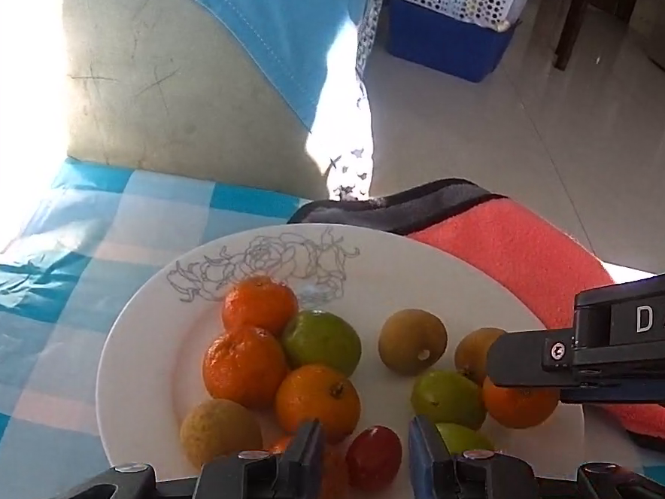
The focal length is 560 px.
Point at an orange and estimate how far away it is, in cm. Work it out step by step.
Position in the image: (246, 367)
Edge pixels: (205, 354), (285, 376)
Size in the image = √((285 − 205)² + (376 − 354)²) = 83 px
True size ≈ 3.2 cm
Depth = focal length × true size / size in the image = 560 × 3.2 / 83 = 21.6 cm
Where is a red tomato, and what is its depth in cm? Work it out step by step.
Position in the image: (375, 452)
Edge pixels: (373, 427), (373, 491)
Size in the image = 491 − 427 = 64 px
True size ≈ 2.3 cm
Depth = focal length × true size / size in the image = 560 × 2.3 / 64 = 20.1 cm
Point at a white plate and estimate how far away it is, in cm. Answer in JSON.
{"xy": [362, 275], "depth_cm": 28.8}
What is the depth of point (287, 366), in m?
0.214
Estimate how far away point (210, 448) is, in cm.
18.1
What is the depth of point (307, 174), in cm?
36.0
